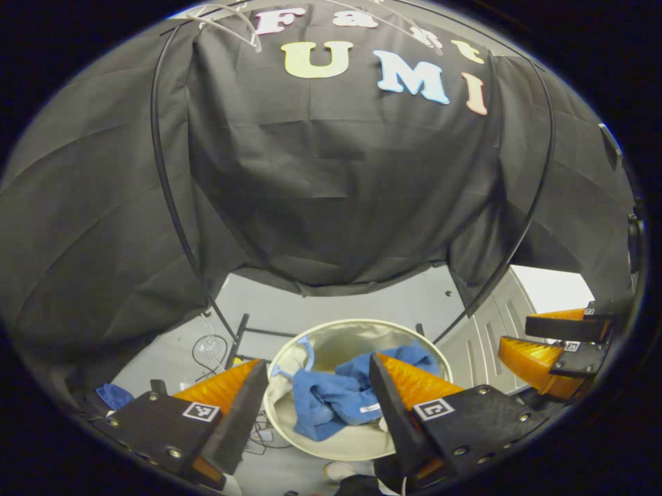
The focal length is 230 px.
[request] Is the gap between the camera and pixel (x=356, y=235) smaller than 15 in?
[reply] No.
[request] Distance of pixel (x=420, y=156) from camera < 10 in?
[reply] No.
[request] What distance separates pixel (x=426, y=241) from the camera in inches?
[reply] 37.6 in.
[request] Range to pixel (x=436, y=273) in inches?
[reply] 48.0 in.
[request] Ranking pixel (x=285, y=256) and pixel (x=355, y=198) by distance from the camera, which comes out farther?
[reply] Pixel (x=285, y=256).
